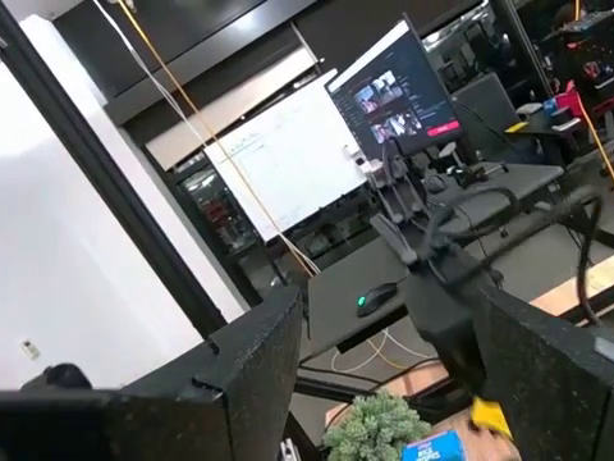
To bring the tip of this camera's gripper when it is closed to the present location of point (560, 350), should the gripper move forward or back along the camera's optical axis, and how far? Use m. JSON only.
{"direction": "back", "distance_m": 0.043}

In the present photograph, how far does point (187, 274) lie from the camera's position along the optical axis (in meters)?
0.68

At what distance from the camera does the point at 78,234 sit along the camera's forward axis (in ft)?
10.88

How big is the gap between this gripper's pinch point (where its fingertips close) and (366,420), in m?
0.55

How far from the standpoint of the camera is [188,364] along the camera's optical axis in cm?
6.7

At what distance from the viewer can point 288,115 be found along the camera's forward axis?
11.940ft

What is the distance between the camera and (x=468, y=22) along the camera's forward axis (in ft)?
11.06

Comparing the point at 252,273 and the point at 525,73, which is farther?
the point at 252,273

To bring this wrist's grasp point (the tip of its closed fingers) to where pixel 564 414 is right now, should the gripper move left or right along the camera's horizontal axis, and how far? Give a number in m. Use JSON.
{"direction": "right", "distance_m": 0.019}

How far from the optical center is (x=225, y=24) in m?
3.68

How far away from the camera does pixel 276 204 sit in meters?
3.77

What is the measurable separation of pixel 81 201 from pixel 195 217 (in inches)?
37.51

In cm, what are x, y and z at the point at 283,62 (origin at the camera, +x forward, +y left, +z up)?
(371.5, 20.0, 149.1)

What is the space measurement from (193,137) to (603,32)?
10.673 feet

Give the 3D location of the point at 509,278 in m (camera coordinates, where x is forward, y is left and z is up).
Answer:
(2.666, -1.372, -0.325)

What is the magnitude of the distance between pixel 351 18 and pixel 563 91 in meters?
2.05

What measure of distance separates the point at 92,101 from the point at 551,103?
147.16 inches

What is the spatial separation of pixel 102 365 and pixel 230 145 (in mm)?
2024

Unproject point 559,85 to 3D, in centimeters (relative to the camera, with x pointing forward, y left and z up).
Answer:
(227.1, -148.1, 85.4)

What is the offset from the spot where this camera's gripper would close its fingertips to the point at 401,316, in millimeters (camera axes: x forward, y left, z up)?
(969, -227, -210)

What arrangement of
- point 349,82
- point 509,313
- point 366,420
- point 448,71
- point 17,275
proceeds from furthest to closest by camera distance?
1. point 448,71
2. point 17,275
3. point 349,82
4. point 366,420
5. point 509,313

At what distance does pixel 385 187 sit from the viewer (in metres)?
0.50

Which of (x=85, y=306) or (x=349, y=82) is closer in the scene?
(x=349, y=82)

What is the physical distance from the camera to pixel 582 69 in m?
1.93

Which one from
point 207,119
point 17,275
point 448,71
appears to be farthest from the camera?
point 207,119

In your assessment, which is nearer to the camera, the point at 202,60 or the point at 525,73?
the point at 525,73

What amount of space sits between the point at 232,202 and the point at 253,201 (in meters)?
0.22
